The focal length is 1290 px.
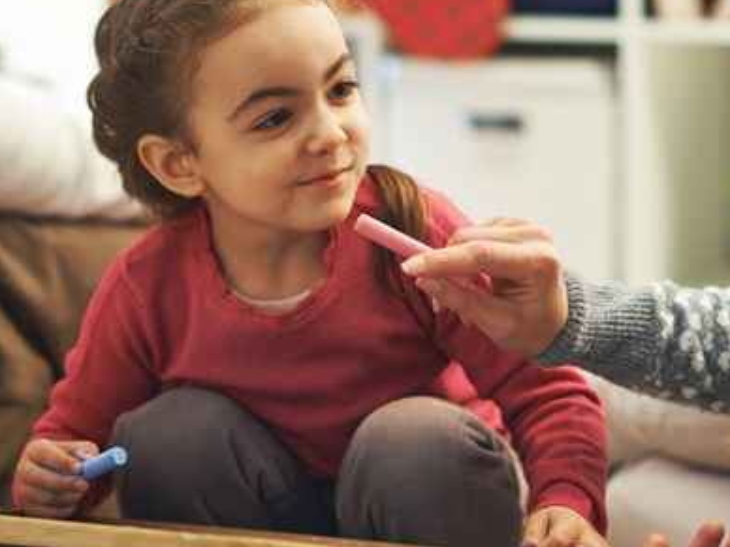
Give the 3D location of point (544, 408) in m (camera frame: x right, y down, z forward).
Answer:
(0.12, 0.09, 0.90)

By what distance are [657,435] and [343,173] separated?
14.4 inches

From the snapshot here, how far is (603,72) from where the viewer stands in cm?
215

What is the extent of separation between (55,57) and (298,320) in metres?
1.91

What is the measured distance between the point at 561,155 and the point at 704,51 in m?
0.39

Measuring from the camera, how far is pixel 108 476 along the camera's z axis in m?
0.97

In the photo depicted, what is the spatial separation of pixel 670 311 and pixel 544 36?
143cm

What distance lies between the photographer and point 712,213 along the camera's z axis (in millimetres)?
2539

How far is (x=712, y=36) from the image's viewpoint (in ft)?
6.87

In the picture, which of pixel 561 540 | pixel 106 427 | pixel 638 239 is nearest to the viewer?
pixel 561 540

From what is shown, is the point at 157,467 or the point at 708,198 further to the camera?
the point at 708,198

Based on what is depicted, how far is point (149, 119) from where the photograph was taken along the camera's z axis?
2.92 ft

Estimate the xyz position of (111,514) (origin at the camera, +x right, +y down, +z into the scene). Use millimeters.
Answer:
(-218, 207, 1112)

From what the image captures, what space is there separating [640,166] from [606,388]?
3.76 ft

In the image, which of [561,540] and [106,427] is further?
[106,427]

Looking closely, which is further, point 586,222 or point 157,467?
point 586,222

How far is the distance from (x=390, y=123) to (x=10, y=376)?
3.89 feet

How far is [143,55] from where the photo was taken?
0.87m

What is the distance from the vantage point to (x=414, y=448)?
825 mm

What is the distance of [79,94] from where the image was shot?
8.90 feet

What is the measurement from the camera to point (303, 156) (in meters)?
0.84

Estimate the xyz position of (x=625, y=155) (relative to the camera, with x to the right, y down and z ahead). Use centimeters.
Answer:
(43, -20, 218)

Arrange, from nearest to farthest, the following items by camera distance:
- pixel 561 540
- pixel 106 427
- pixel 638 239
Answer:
pixel 561 540 < pixel 106 427 < pixel 638 239
